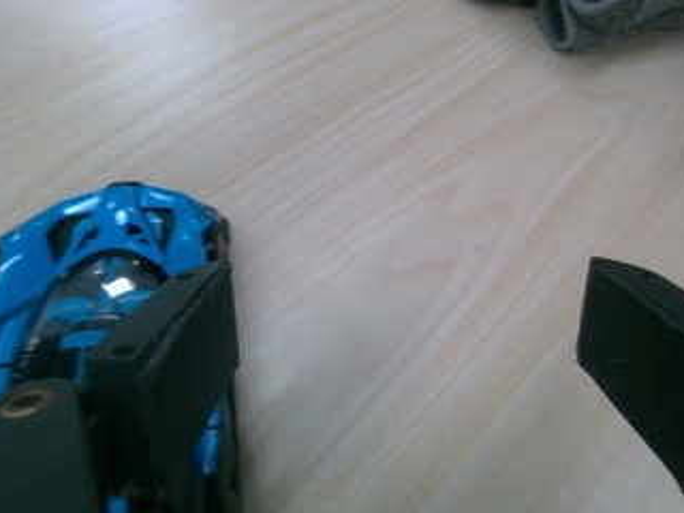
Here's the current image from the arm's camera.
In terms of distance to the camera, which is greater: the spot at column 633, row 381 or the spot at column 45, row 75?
The spot at column 45, row 75.
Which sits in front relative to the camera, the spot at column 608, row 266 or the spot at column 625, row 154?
The spot at column 608, row 266.
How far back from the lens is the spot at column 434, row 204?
18.9 centimetres.
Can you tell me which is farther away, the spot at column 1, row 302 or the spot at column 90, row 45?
The spot at column 90, row 45.
